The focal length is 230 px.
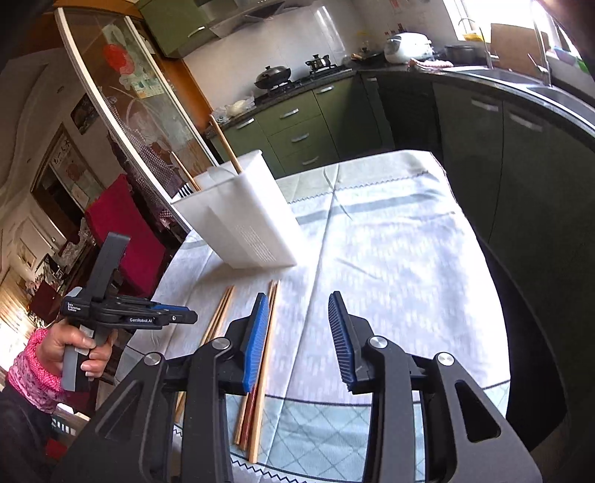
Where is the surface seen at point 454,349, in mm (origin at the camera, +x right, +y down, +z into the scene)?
(153, 100, 165)

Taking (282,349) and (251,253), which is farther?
(251,253)

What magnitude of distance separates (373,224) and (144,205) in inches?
56.17

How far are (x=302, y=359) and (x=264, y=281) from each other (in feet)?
0.46

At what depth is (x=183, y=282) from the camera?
43.0cm

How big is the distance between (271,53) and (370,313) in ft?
7.51

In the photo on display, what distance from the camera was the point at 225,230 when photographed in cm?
30.3

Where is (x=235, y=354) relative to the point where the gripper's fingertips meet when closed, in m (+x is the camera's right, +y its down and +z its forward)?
(-0.024, 0.006, -0.050)

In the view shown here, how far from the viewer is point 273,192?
27.5cm

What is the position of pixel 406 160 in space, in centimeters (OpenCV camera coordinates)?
(22.2, -16.9, 39.7)

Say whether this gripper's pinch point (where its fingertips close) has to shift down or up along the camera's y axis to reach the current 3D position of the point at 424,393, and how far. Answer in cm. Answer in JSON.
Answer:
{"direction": "down", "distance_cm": 1.7}

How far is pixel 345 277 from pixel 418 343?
0.12 metres

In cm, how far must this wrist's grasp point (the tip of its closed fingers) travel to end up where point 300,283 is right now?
17.7

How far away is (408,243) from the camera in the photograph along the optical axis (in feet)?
0.89

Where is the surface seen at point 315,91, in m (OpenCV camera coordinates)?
(0.150, -1.143, 1.416)

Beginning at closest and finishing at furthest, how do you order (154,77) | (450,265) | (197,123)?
(450,265) < (154,77) < (197,123)

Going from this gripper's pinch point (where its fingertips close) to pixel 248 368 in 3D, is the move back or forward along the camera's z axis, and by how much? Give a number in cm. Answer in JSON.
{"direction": "back", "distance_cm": 5.6}

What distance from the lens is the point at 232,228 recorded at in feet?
0.97

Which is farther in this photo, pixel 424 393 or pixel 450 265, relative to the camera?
pixel 450 265

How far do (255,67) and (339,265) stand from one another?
2.19 meters

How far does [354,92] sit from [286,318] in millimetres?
1764

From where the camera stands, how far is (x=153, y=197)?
3.772 ft

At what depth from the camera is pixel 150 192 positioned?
3.670 ft

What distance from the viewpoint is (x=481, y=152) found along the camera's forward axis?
23.83 inches

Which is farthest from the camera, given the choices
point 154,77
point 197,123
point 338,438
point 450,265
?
point 197,123

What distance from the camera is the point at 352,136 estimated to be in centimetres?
169.7

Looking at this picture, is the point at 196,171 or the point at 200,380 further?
the point at 196,171
